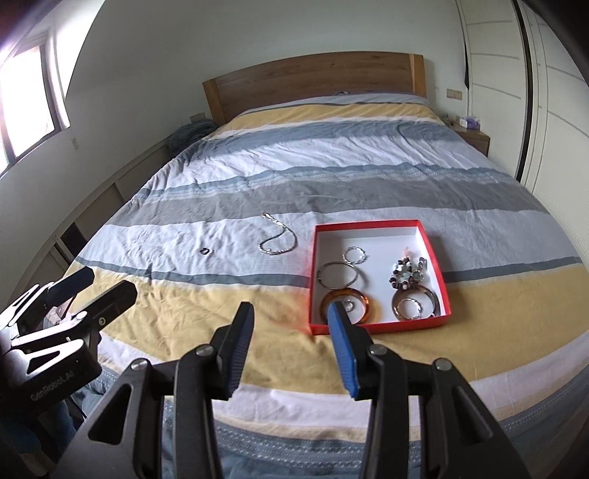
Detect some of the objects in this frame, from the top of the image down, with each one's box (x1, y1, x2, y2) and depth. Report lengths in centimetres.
red and white box: [309, 220, 451, 335], 40.7 cm
amber bangle: [392, 284, 440, 321], 32.3 cm
amber bangle: [320, 287, 370, 324], 34.7 cm
silver ring: [342, 298, 355, 312], 33.4 cm

